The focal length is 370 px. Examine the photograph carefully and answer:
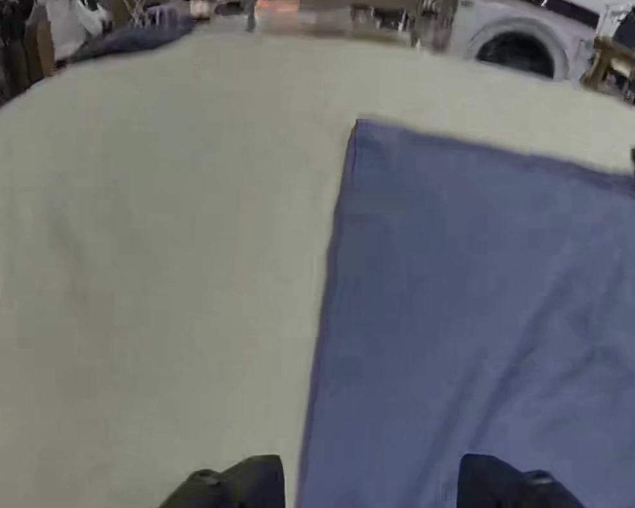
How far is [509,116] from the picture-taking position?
0.53 meters

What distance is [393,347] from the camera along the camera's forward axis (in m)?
0.22

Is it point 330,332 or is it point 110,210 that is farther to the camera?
point 110,210

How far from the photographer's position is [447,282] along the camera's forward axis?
258 mm

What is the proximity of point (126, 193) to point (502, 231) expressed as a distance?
35.3 centimetres

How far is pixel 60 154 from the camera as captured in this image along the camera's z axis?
38.6cm

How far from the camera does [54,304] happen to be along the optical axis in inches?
9.20

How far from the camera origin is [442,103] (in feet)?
1.74

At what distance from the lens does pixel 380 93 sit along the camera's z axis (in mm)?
540

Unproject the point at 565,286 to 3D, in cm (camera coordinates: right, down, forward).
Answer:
(20.8, 2.3, 25.9)

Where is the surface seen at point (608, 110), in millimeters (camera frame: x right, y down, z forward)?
(735, -405, 707)

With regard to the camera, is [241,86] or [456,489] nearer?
[456,489]

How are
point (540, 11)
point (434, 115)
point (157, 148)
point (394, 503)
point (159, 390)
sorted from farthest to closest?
point (540, 11), point (434, 115), point (157, 148), point (159, 390), point (394, 503)

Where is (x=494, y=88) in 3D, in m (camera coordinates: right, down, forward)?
(0.346, -0.347, 0.643)

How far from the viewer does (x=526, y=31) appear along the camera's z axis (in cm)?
111.5

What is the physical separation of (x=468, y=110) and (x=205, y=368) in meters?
0.53

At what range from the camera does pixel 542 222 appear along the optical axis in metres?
0.32

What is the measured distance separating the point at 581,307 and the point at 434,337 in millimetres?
140

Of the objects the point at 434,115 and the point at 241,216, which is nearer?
the point at 241,216

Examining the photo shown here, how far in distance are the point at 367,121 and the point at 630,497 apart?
44.9 centimetres

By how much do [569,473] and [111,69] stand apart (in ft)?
3.05

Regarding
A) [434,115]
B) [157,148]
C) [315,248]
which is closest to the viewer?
[315,248]

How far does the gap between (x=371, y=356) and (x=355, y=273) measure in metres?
0.07
